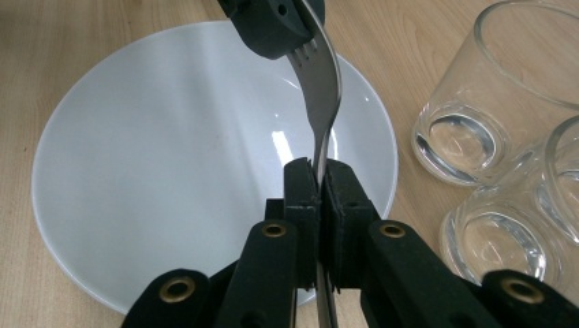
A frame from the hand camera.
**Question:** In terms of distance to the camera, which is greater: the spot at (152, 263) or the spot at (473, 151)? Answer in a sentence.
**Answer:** The spot at (473, 151) is more distant.

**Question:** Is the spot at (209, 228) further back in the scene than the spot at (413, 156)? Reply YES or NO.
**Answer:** NO

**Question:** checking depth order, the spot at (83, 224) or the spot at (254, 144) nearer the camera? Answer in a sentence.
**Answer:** The spot at (83, 224) sits closer.

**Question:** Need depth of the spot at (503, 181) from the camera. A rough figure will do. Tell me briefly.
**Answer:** Depth: 7 inches.

